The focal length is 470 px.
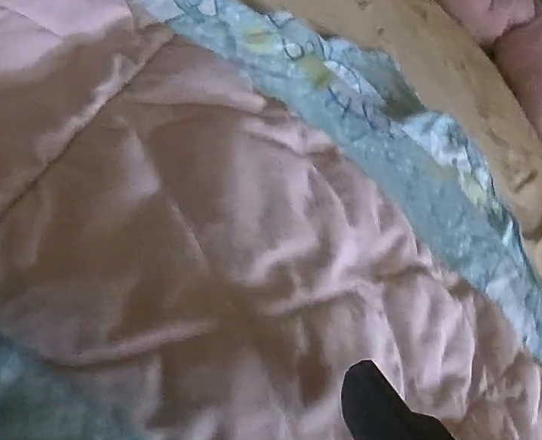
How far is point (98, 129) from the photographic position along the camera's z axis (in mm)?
127

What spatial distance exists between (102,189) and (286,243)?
5.9 centimetres

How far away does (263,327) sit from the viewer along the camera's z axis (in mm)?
125

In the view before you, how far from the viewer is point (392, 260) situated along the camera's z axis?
196mm

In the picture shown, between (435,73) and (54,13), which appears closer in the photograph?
(54,13)

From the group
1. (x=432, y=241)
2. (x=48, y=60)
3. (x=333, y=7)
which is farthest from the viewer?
(x=333, y=7)

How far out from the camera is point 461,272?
311 mm

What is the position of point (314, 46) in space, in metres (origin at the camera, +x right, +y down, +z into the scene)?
(0.036, -0.123, 0.320)

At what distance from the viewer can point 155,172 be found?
0.129m

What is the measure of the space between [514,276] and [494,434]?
0.189 meters

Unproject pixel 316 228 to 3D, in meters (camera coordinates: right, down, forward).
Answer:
(0.016, 0.003, 0.162)

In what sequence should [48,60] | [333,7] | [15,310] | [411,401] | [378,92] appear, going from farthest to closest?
[333,7]
[378,92]
[411,401]
[48,60]
[15,310]

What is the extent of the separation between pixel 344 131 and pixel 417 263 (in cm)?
11.0

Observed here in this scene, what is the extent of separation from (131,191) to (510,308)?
32.7 centimetres

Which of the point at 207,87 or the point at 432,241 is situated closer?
the point at 207,87

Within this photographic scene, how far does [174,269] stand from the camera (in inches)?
4.58

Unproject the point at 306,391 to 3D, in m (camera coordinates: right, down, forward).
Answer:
(0.012, 0.047, 0.124)

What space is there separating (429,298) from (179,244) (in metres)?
0.132

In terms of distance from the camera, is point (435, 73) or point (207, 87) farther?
point (435, 73)

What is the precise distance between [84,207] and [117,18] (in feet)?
0.319

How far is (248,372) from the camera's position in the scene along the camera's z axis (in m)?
0.115

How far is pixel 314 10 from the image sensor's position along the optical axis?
393 mm

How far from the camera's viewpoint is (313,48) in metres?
0.318
